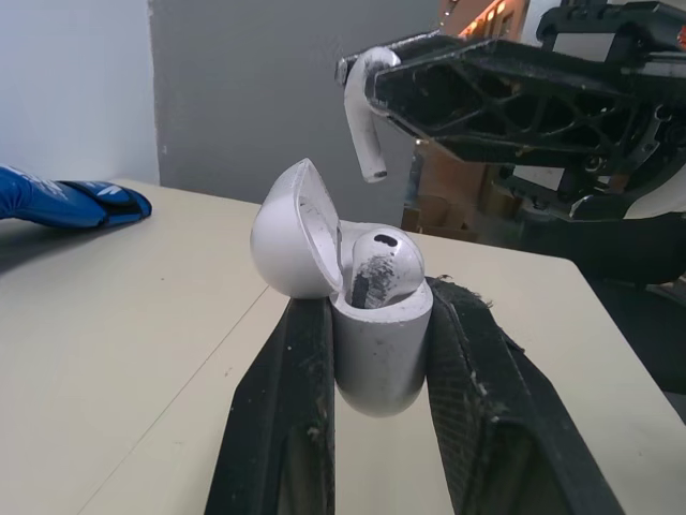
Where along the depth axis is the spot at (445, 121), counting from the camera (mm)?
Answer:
89
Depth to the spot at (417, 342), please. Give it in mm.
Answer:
79
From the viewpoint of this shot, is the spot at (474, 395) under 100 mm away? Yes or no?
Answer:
yes
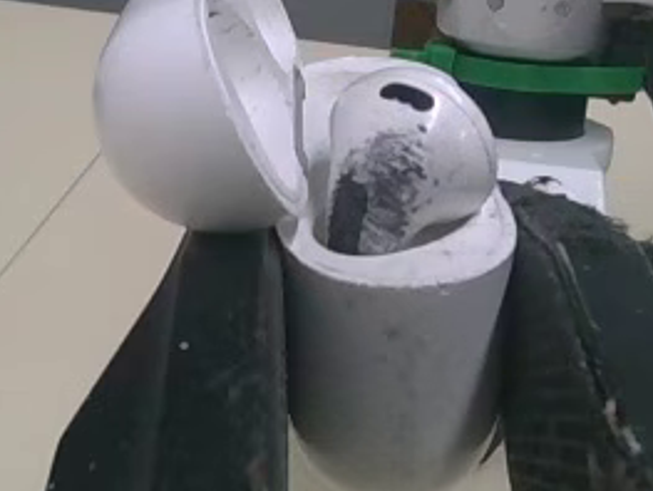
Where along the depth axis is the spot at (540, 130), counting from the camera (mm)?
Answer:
276
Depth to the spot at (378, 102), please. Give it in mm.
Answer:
83
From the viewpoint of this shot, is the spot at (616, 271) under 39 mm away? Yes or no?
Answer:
no
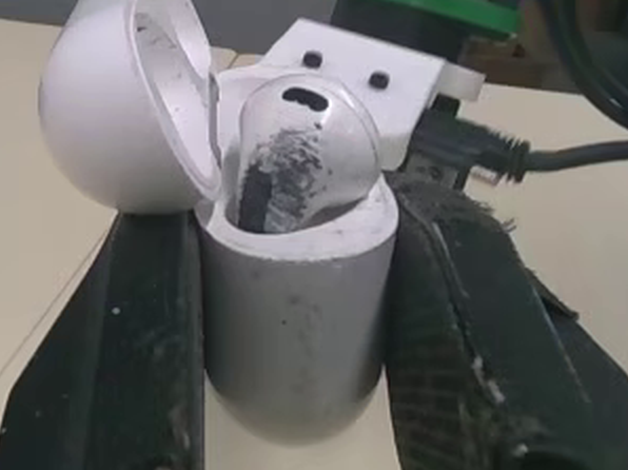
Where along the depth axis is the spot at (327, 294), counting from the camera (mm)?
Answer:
78
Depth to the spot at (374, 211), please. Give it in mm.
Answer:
81
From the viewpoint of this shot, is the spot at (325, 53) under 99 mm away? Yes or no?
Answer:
no
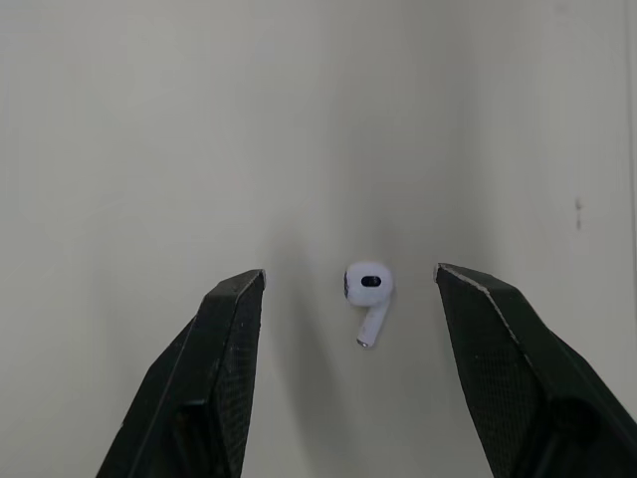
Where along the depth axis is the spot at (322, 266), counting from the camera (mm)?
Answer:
134
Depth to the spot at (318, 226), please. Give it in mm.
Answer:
132
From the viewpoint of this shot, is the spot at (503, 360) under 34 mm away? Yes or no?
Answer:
no
